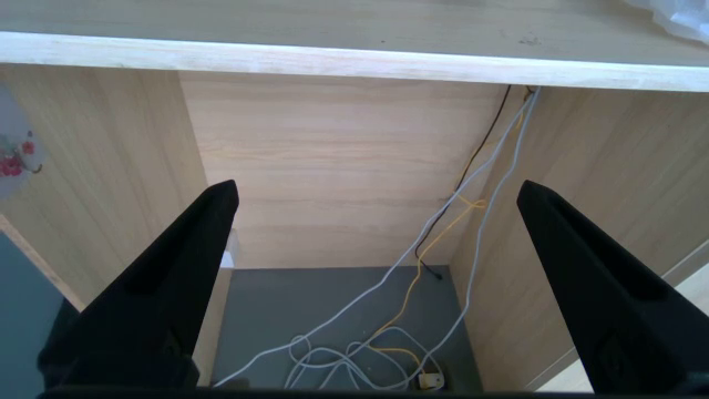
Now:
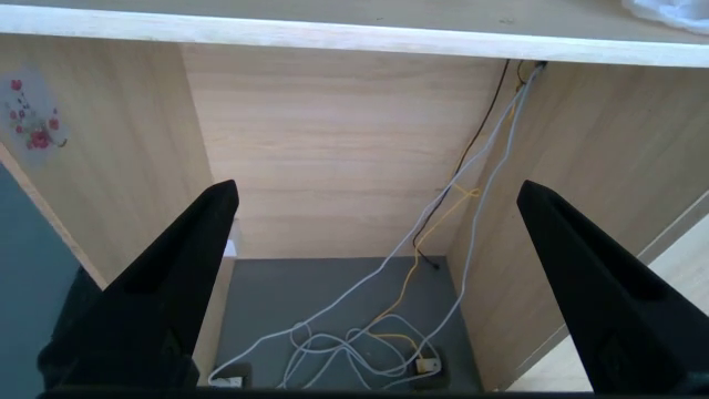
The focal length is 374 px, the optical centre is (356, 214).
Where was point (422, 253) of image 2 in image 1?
[424, 262]
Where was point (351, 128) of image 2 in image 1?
[352, 137]
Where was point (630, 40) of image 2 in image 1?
[668, 64]
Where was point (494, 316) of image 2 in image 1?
[500, 331]
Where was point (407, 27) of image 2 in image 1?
[414, 51]
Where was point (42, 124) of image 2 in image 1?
[14, 150]
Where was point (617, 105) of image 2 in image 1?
[633, 119]
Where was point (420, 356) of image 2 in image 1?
[423, 371]
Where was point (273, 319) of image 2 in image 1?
[271, 332]
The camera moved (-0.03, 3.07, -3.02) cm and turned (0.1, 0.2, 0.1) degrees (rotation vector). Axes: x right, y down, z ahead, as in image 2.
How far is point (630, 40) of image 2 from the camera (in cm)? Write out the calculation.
Match in image 1: (668, 64)
Lens distortion: small
Without the rotation = (668, 64) rotated by (-0.1, -0.2, -0.1) degrees = (665, 65)
Shift in x = 665 − 630 = 35 px
Pixels from centre = 665 − 356 = 309 px
Depth = (focal length × move right − pixels from centre × move ahead) / shift = (374 × (-0.03) − 309 × (-3.02)) / 35 = (-11.22 − (-933.18)) / 35 = 921.96 / 35 = 26.3 cm
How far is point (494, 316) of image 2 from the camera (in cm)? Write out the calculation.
Match in image 1: (500, 331)
Lens distortion: small
Without the rotation = (500, 331) rotated by (-0.1, -0.2, -0.1) degrees = (499, 331)
Shift in y = 331 − 316 = 15 px
Pixels from centre = 331 − 214 = 117 px
Depth = (focal length × move down − pixels from centre × move ahead) / shift = (374 × 3.07 − 117 × (-3.02)) / 15 = (1148.18 − (-353.34)) / 15 = 1501.52 / 15 = 100.1 cm
